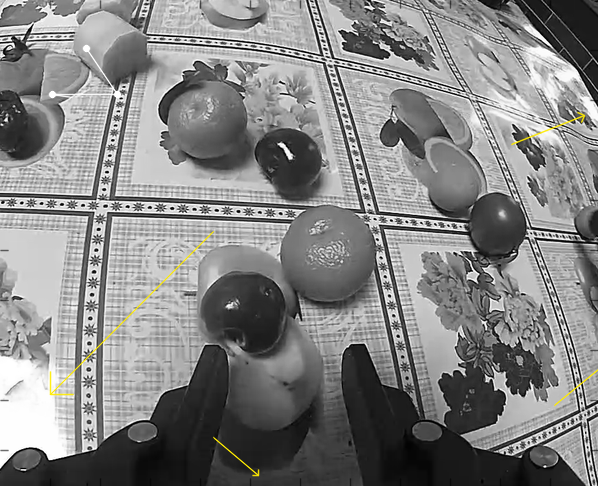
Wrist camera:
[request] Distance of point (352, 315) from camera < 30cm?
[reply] yes
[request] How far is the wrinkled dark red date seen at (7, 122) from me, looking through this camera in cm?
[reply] 13.4cm
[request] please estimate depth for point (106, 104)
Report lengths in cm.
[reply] 17.5cm
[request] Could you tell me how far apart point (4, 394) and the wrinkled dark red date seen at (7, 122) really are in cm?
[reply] 11.2cm
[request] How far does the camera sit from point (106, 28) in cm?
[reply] 16.5cm
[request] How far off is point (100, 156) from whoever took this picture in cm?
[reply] 16.0cm
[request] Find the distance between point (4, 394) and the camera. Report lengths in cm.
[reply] 10.4cm
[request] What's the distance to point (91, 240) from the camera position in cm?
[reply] 14.3cm
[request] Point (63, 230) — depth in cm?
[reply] 14.0cm
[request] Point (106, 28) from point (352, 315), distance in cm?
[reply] 18.4cm
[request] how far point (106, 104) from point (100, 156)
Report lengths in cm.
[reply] 3.4cm
